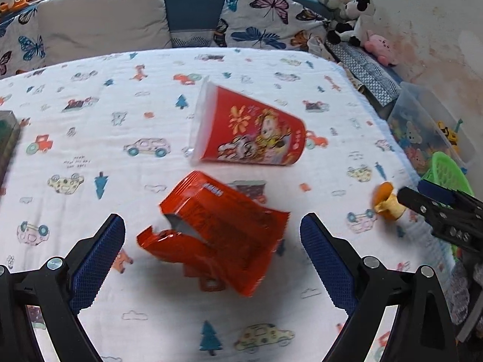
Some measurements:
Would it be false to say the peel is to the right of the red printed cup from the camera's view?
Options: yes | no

no

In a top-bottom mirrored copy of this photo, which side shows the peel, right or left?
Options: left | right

right

